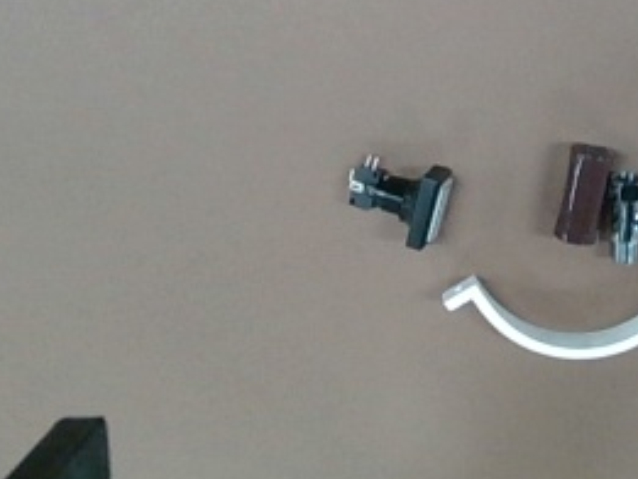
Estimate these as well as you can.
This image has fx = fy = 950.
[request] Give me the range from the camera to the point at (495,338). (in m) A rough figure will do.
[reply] 0.66m.
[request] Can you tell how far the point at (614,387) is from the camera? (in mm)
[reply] 655mm.
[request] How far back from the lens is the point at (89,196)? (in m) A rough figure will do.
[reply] 0.69m.
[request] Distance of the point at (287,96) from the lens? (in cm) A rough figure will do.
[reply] 63cm.
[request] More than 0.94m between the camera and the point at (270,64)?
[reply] Nope.
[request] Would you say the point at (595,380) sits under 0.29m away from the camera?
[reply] Nope.
